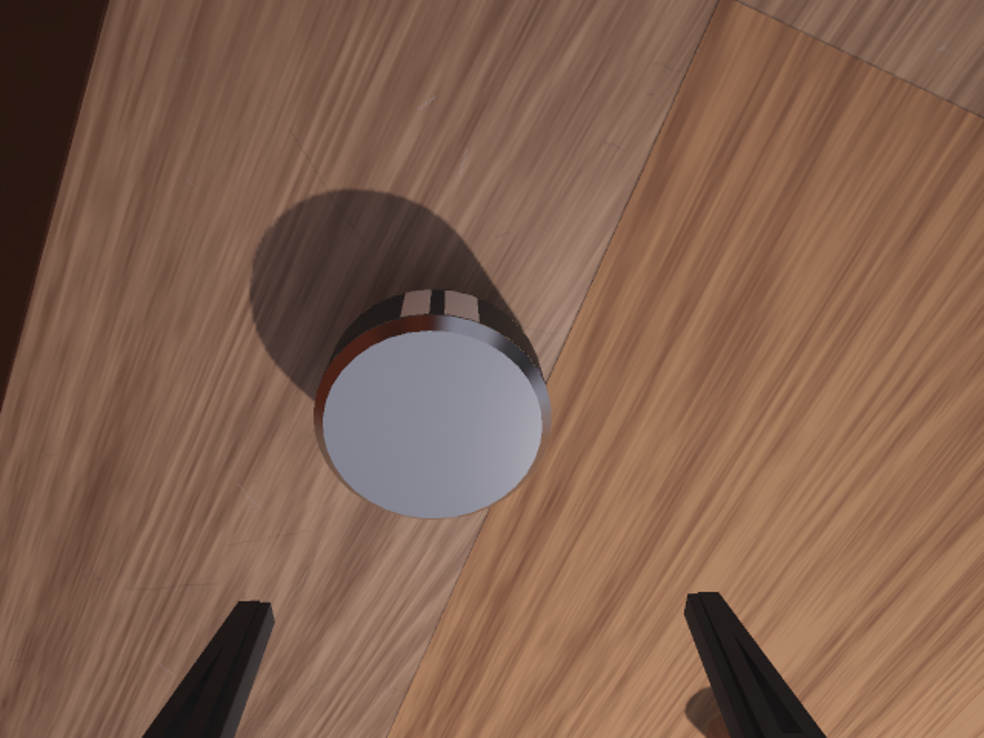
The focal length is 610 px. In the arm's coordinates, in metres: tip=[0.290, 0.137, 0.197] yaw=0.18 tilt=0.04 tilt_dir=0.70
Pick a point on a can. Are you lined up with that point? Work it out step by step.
Can: at (432, 406)
Where the gripper would land: (464, 287)
Gap right in the image ≈ -0.012 m
Gap up in the image ≈ -0.031 m
Image right, in the arm's axes = (cos(yaw), sin(yaw)) = (cos(0.18), sin(0.18)) = (0.984, 0.179)
Image up, in the arm's axes = (-sin(yaw), cos(yaw)) = (-0.179, 0.984)
Move = gap right × image right + gap up × image up = -0.012 × (0.984, 0.179) + (-0.031) × (-0.179, 0.984) = (-0.006, -0.033) m
New position = tip + move = (0.290, 0.137) + (-0.006, -0.033) = (0.284, 0.104) m
Distance to move = √((-0.006)² + (-0.033)²) = 0.034 m
Lined up (within 0.02 m)? 0.034 ≥ 0.02, so no
